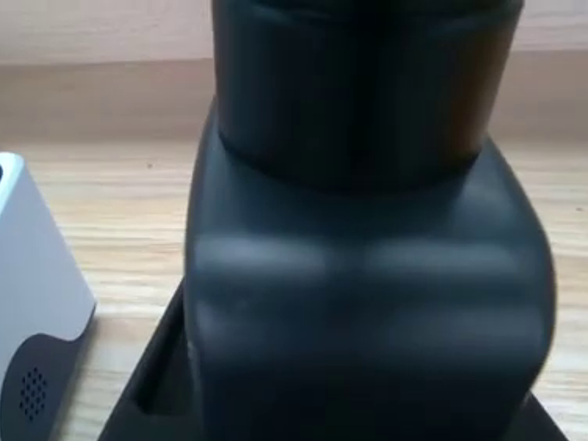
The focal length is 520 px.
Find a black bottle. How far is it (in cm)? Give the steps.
Pixel: (371, 291)
Edges: (186, 252), (549, 252)
Apparent size = 549 - 186 = 363 px
Real size ≈ 3.9 cm
Distance from the camera = focal length × real size / apparent size = 520 × 3.9 / 363 = 5.6 cm
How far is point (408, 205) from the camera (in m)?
0.055
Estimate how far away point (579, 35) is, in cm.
33.0
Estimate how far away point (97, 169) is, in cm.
29.2
